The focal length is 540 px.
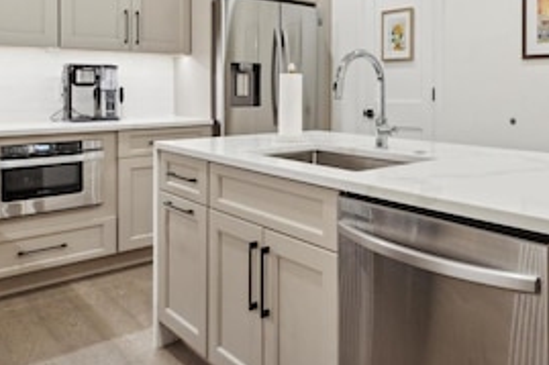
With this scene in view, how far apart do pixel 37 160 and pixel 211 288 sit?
5.53ft

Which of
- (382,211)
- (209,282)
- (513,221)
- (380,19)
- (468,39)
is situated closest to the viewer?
(513,221)

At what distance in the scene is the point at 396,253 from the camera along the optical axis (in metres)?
1.31

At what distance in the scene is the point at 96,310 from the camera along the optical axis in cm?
320

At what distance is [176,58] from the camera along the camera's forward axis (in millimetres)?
4413

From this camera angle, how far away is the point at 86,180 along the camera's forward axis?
11.7 feet

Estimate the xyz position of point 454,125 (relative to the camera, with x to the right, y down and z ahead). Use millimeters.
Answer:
(1217, -380, 3495)

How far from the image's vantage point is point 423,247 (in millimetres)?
1258

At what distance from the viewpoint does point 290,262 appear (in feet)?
5.76

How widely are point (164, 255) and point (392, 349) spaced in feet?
4.69

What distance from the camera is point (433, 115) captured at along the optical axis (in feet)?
11.9

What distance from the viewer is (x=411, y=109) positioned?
3789 millimetres

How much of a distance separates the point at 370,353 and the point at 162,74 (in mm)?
3424

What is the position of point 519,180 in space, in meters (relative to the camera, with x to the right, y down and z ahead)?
(0.64, 0.00, 1.34)

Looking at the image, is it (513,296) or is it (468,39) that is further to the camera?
(468,39)

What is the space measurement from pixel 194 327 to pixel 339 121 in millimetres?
2517

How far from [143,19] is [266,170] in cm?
262

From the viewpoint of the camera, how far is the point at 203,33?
3.99 meters

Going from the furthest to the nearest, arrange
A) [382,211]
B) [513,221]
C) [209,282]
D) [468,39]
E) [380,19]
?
[380,19] > [468,39] > [209,282] > [382,211] > [513,221]

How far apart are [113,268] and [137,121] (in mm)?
945

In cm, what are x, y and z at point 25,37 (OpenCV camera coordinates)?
(-147, -91, 359)

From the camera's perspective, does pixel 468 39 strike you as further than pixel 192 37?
No

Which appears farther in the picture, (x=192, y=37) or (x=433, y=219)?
(x=192, y=37)
